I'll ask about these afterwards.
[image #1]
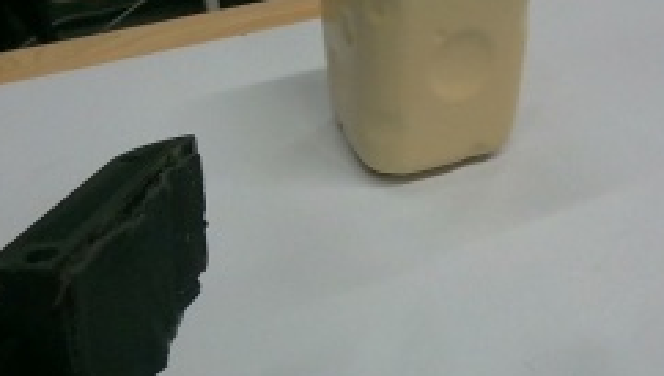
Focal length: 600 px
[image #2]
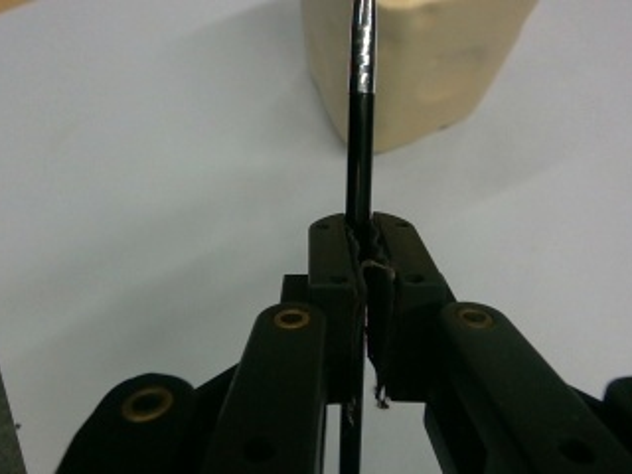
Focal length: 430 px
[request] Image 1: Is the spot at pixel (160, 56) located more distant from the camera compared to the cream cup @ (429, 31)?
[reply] yes
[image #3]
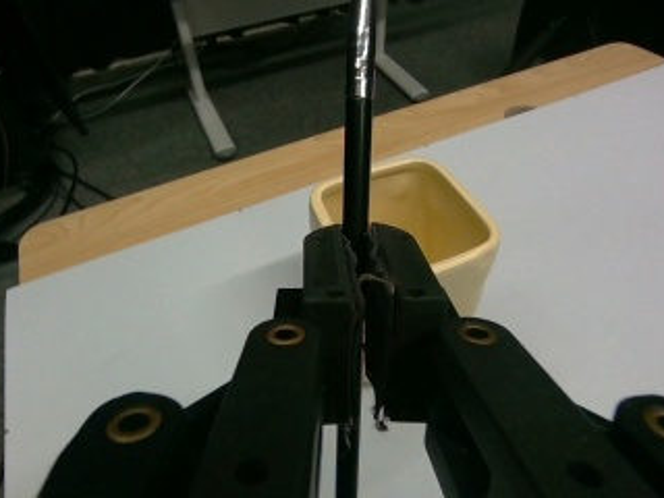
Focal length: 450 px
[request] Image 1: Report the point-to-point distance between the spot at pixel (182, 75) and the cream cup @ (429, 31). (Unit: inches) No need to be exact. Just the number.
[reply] 8
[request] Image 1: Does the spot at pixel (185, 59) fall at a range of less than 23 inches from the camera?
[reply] yes
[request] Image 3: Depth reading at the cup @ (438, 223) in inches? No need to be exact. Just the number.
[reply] 11
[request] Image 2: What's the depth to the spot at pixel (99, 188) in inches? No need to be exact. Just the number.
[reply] 10
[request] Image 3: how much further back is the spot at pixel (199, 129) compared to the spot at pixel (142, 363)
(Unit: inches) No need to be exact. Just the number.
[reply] 52
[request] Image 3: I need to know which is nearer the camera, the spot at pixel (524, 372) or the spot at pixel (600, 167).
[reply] spot at pixel (524, 372)
